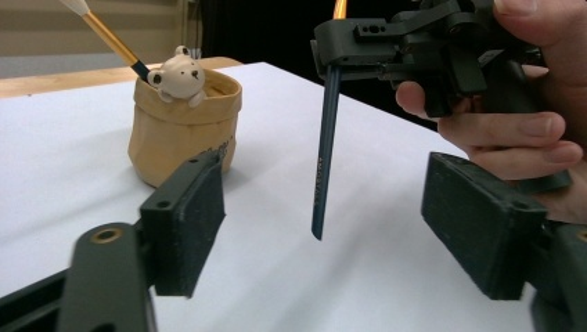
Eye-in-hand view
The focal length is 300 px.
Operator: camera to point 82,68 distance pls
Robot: roughly 1406 mm
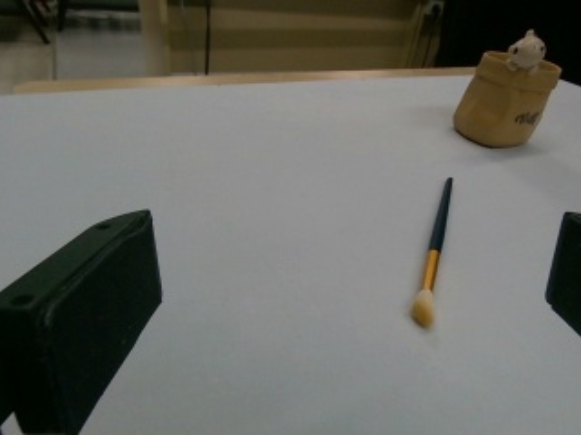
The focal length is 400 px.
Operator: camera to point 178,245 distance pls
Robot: roughly 219 mm
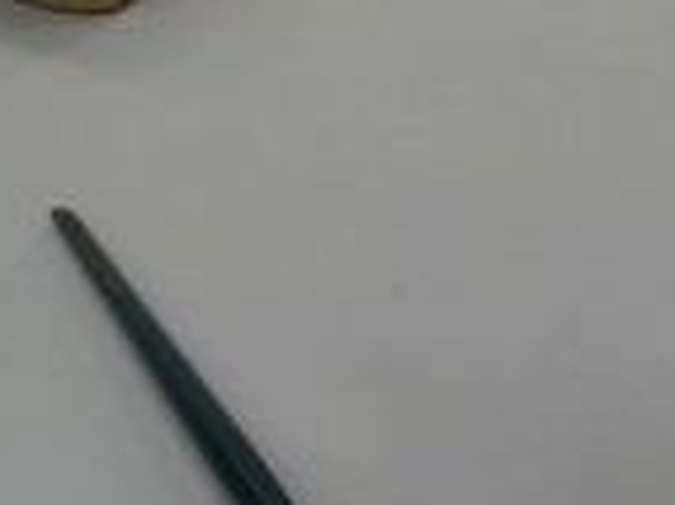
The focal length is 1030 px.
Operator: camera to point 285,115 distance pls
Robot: roughly 264 mm
